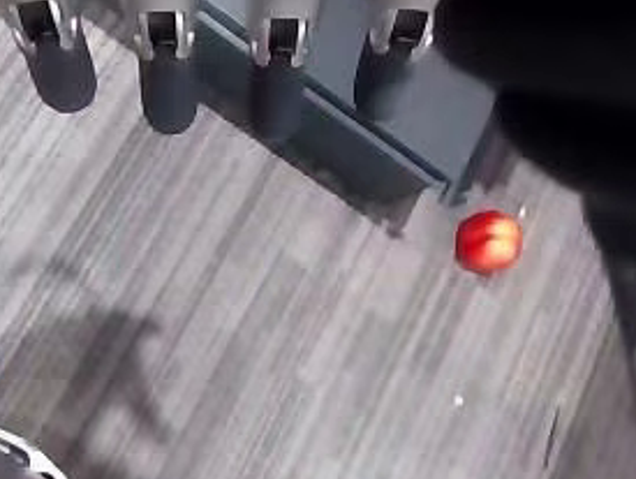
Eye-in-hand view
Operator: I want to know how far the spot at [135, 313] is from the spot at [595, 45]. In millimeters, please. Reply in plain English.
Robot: It comes to 600 mm.
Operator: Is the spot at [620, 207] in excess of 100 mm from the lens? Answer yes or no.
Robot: no
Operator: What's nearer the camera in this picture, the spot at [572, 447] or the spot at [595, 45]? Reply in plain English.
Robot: Pretty sure it's the spot at [595, 45].
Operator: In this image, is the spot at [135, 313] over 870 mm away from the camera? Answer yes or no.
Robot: no
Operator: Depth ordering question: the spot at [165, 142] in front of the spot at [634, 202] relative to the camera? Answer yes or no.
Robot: no
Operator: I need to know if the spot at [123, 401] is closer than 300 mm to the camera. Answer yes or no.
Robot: no
